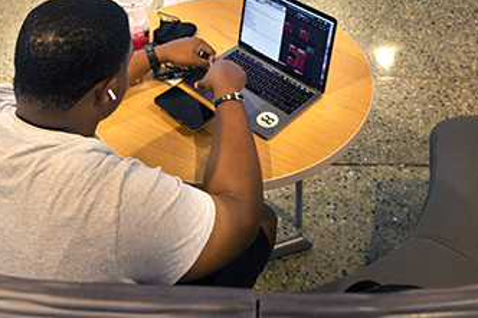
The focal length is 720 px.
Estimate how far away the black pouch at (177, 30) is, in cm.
211.9
